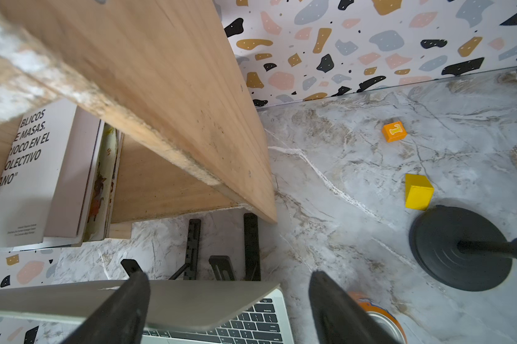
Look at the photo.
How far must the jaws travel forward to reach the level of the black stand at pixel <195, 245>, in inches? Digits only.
10.9
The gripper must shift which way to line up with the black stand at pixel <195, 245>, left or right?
left
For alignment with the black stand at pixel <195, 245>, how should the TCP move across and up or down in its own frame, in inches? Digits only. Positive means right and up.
(-3.2, -10.8)
